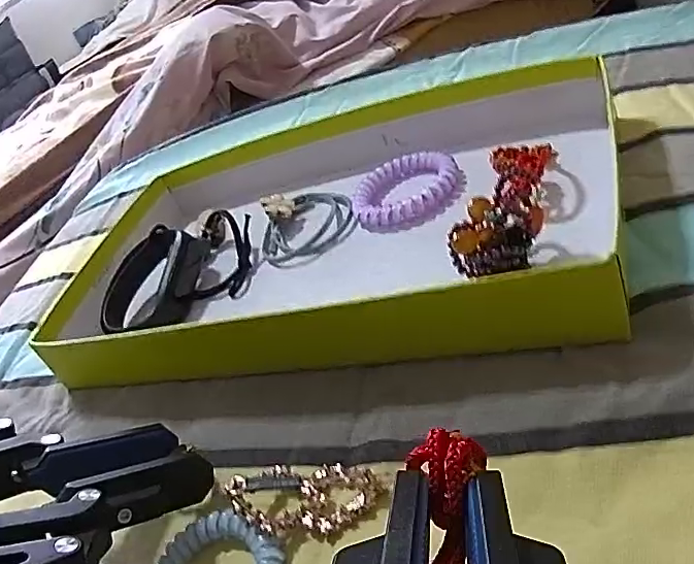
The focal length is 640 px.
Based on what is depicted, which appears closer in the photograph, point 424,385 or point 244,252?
point 424,385

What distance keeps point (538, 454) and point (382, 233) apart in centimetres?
14.0

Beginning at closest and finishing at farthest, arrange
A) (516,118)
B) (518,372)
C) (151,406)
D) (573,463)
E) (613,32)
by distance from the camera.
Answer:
(573,463) → (518,372) → (151,406) → (516,118) → (613,32)

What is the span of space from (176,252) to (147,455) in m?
0.12

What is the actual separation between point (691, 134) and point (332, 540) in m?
0.22

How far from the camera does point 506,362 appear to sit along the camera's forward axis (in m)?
0.20

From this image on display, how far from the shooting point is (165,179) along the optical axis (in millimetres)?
400

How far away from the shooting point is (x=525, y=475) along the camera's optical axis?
6.49 inches

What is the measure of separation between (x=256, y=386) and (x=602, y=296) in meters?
0.14

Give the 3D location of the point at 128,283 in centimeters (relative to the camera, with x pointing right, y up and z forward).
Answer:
(-11.9, 0.1, 33.1)

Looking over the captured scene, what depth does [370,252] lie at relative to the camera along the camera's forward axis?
0.28 metres

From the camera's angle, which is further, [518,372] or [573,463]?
[518,372]

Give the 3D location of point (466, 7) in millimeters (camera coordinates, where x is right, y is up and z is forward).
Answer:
(182, 452, 958)

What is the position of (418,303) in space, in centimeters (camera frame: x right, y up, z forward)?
(2.2, -0.7, 19.3)

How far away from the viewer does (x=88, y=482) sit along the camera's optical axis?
180mm

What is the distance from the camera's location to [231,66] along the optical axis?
85.1cm

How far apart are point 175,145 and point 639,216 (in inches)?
15.99

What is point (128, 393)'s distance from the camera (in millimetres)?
283

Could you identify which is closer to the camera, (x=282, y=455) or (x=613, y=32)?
(x=282, y=455)

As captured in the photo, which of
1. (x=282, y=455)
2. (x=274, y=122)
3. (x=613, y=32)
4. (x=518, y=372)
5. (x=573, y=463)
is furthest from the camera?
(x=274, y=122)

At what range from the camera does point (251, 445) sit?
22.3 cm

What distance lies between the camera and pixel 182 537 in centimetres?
19.6

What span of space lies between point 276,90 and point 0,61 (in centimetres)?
215.6
